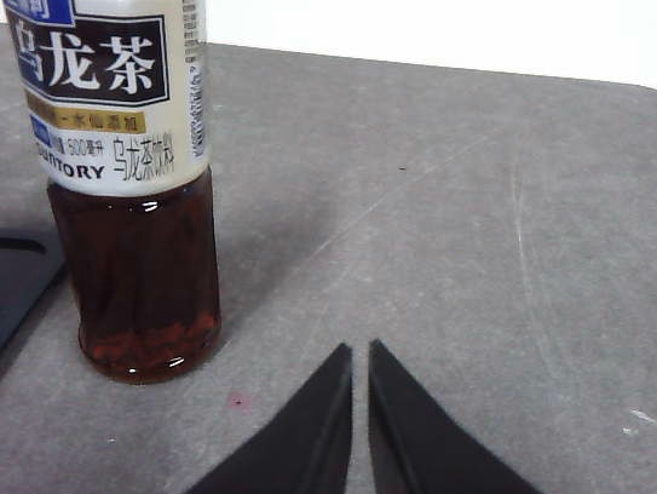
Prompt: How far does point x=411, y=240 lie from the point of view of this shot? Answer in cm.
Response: About 36.4 centimeters from the camera.

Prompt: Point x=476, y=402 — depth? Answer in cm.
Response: About 25.9 centimeters.

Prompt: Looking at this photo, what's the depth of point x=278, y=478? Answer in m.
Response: Point x=278, y=478 sits about 0.073 meters away.

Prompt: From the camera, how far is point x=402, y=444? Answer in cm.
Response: Its depth is about 8.0 centimeters.

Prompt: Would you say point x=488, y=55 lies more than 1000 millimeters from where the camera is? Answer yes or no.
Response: no

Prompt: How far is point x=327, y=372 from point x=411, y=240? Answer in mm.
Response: 266 millimeters or so.

